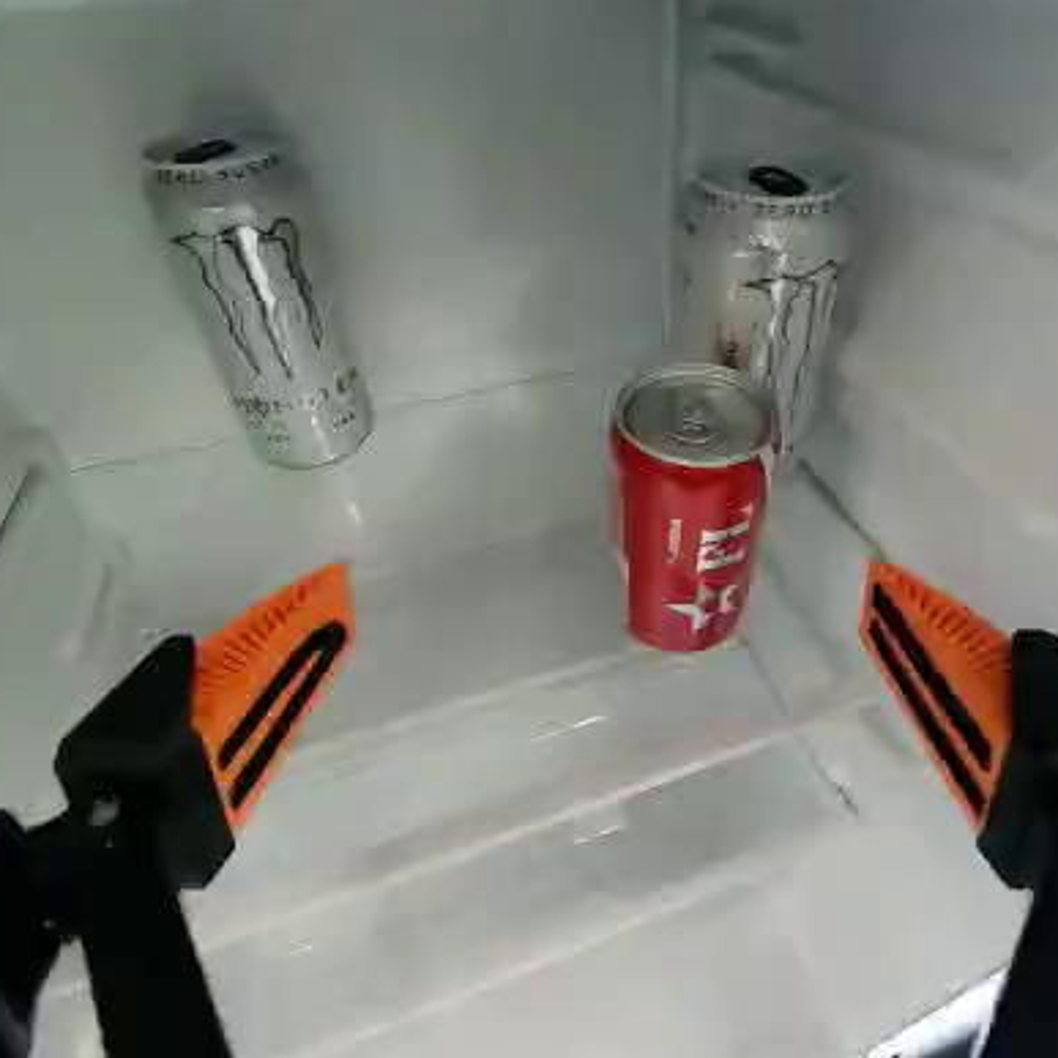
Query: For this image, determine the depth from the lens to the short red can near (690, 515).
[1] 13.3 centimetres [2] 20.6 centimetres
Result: [2] 20.6 centimetres
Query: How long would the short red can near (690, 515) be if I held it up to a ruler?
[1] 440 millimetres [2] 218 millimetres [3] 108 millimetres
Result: [3] 108 millimetres
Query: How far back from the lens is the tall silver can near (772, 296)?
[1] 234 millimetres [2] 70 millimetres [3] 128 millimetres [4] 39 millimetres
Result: [1] 234 millimetres
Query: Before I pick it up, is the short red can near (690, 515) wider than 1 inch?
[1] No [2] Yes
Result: [2] Yes
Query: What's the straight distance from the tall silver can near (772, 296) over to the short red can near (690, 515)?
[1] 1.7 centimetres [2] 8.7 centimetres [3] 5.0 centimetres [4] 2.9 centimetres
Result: [2] 8.7 centimetres
